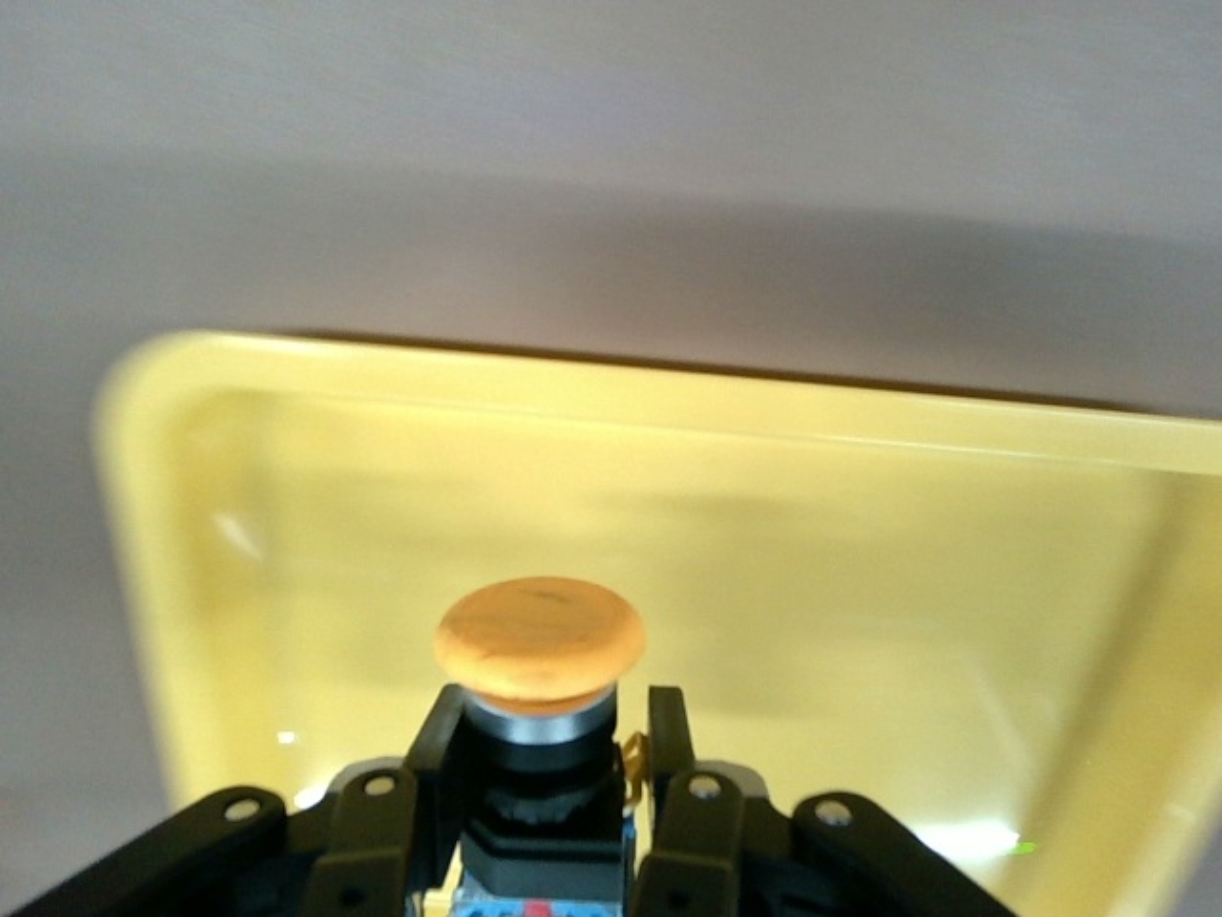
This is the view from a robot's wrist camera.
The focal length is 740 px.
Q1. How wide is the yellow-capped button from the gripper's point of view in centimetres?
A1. 3.7

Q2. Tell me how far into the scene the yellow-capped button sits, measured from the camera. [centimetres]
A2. 12.8

